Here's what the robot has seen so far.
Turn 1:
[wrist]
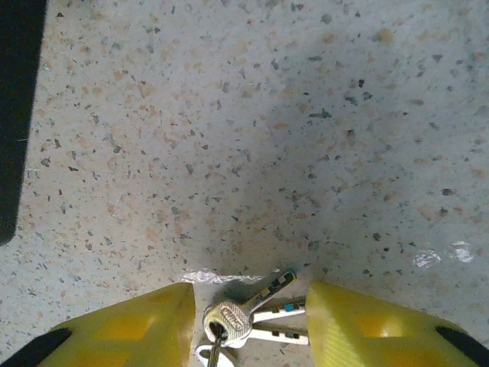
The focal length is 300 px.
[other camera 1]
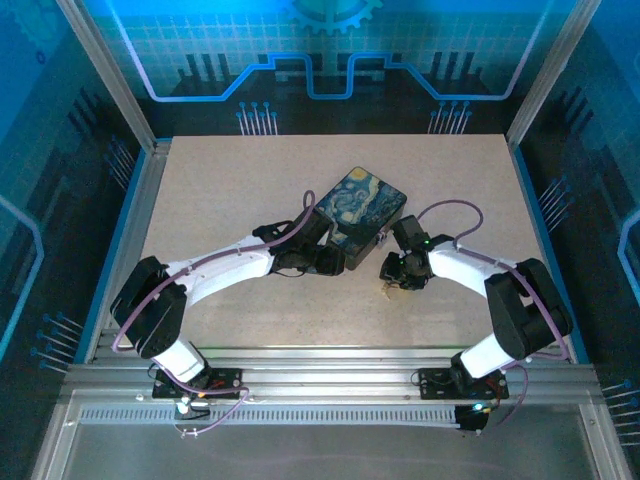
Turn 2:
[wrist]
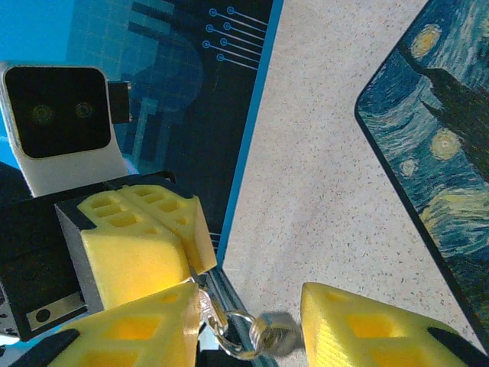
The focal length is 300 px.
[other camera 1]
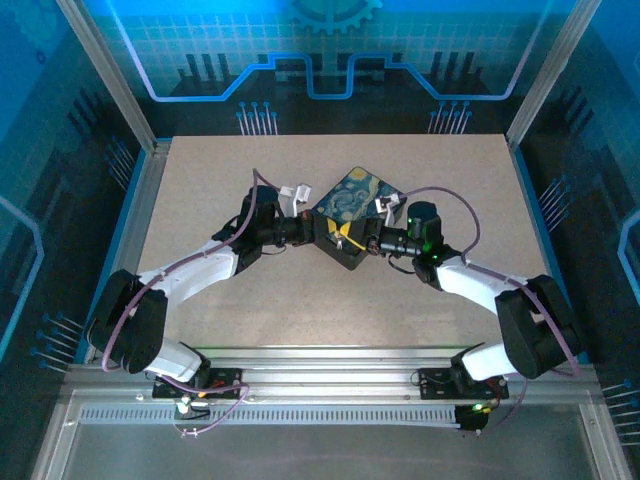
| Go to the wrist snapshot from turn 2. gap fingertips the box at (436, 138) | 0.120 metres |
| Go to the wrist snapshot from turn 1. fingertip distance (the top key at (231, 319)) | 0.012 metres |
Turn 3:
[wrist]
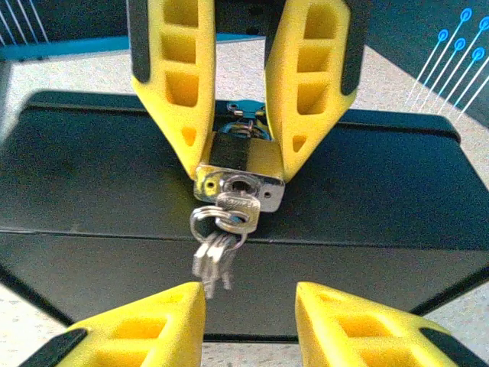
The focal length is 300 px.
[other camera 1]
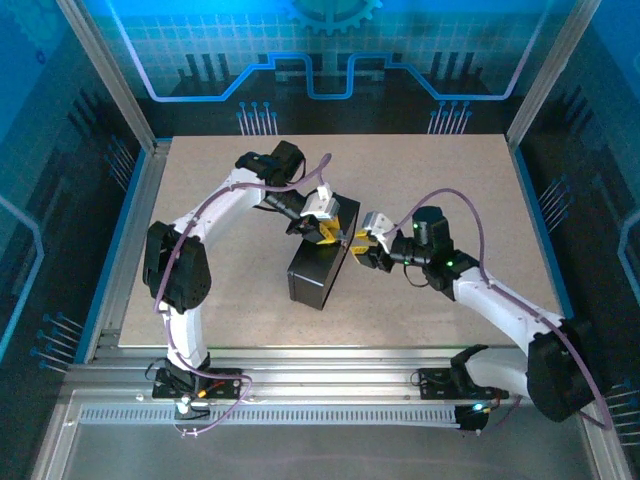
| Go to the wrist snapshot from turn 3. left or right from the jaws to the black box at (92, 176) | left |
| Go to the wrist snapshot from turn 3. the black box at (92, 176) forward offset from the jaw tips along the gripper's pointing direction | 0.047 metres |
